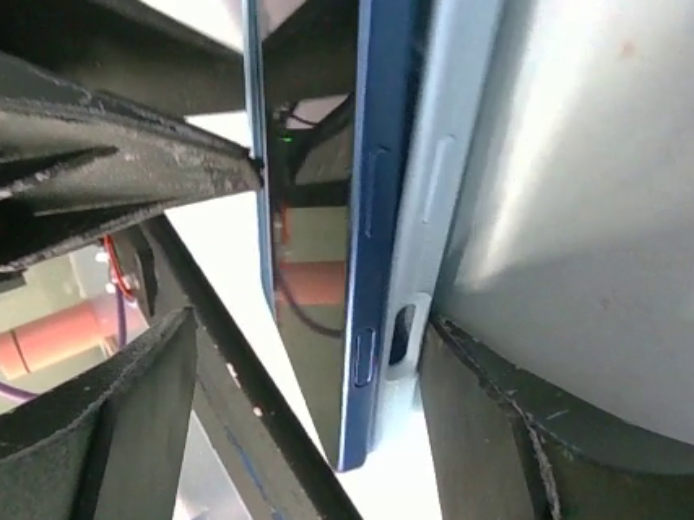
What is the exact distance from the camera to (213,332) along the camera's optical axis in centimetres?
33.4

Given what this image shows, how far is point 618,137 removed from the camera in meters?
0.094

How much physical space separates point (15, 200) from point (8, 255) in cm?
1.5

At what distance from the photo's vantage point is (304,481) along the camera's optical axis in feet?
0.935

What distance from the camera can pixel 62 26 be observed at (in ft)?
0.519

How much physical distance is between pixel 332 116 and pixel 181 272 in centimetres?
24.9

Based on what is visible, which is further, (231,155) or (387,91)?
(231,155)

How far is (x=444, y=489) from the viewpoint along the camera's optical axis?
4.79 inches

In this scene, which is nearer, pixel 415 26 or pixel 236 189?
pixel 415 26

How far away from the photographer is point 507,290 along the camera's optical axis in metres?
0.126

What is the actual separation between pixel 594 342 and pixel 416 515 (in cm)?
11.0

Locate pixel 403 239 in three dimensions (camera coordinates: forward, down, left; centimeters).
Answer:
(12.5, -0.4, -1.1)

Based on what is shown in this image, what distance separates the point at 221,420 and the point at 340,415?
224 mm

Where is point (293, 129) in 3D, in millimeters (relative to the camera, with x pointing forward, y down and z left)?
(142, -29, 12)

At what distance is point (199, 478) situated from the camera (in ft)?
1.721

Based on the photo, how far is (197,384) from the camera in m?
0.392
